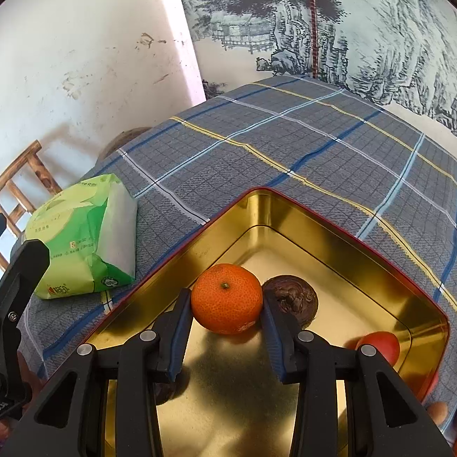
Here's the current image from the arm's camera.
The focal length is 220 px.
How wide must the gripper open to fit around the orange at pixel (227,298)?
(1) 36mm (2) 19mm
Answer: (1)
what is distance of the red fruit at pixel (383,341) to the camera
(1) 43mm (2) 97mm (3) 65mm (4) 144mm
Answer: (2)
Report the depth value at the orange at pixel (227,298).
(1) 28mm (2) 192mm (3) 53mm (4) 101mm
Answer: (4)
